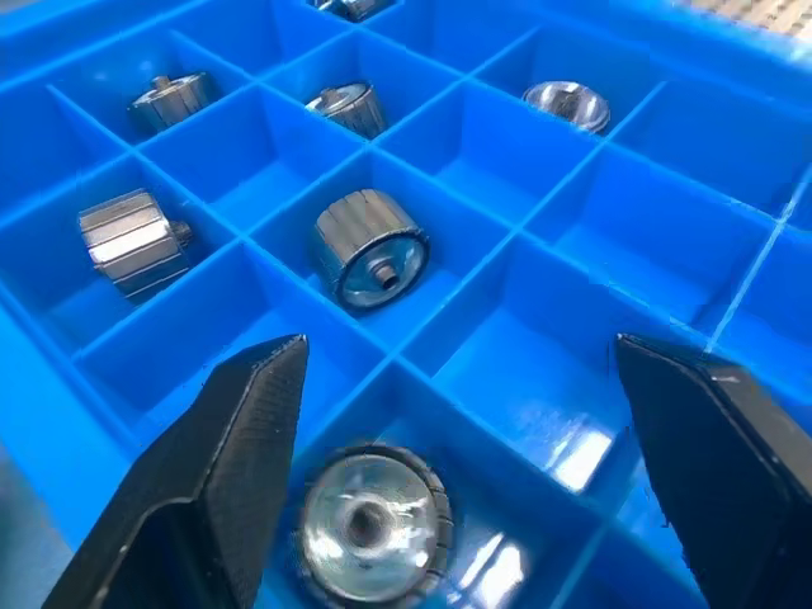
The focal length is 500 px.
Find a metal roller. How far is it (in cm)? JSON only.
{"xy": [371, 248], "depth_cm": 14.5}
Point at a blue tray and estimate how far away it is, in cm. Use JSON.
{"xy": [664, 227], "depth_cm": 16.3}
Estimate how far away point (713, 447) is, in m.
0.069
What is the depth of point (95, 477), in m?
0.088
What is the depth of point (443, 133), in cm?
18.8
